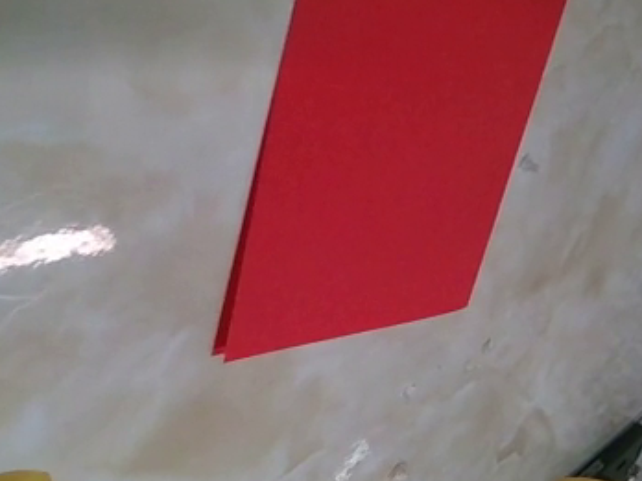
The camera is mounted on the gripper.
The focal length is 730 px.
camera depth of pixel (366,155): 16.4 cm
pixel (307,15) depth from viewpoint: 13.4 cm
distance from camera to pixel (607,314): 35.3 cm
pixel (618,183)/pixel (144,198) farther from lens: Pixel (618,183)
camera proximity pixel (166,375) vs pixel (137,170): Pixel (137,170)
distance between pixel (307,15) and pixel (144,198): 4.5 cm
